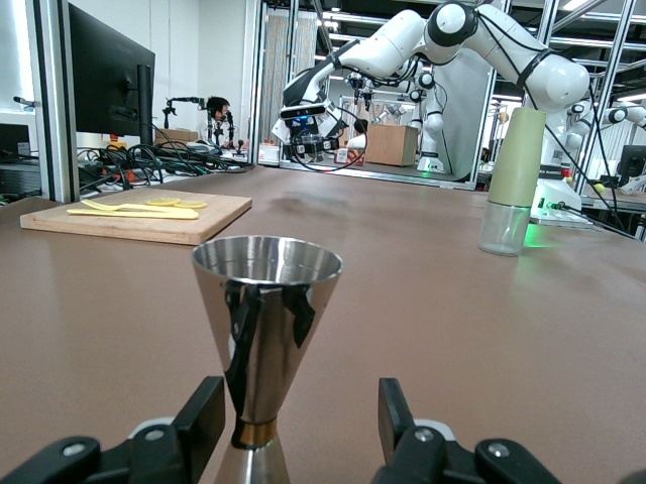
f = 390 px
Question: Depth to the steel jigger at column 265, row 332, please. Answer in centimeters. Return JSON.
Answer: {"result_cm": 10.4}

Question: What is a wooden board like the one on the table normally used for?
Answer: It is normally used as a surface for cutting food.

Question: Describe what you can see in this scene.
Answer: A shiny metal double-ended cup stands on a brown tabletop between two black gripper fingers. Behind it are a wooden board with yellow utensils on it and a clear container with a pale green top. White robot arms, metal framing, a monitor and tangled cables fill the background.

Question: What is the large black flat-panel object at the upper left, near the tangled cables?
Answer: It is a computer monitor.

